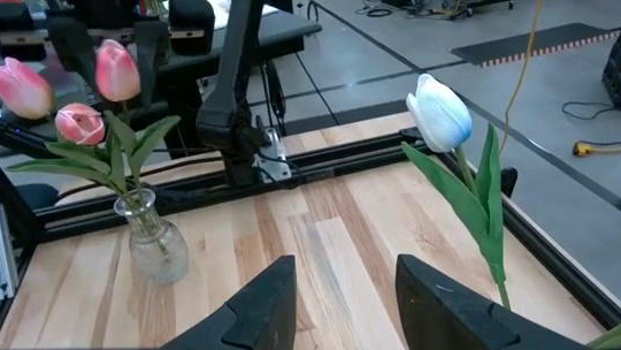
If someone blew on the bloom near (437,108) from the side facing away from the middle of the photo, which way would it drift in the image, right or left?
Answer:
left
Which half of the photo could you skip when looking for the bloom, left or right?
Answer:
left
